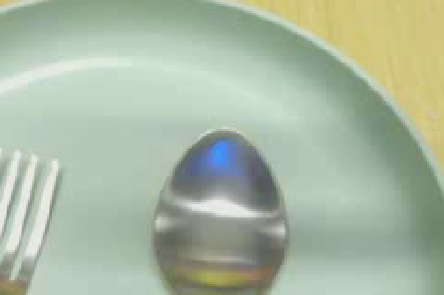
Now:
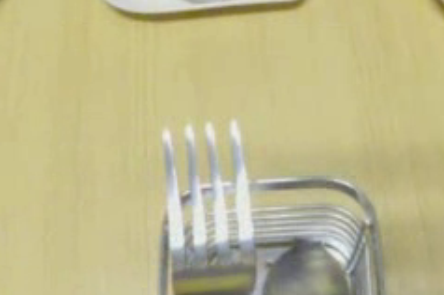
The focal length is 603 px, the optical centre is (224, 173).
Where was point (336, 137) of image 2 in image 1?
out of view
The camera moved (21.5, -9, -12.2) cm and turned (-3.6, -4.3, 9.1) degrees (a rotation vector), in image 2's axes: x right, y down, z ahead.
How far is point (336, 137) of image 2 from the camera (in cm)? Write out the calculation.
Same point in image 1: out of view, so can't triangulate
Depth by eye ~ 32.3 cm
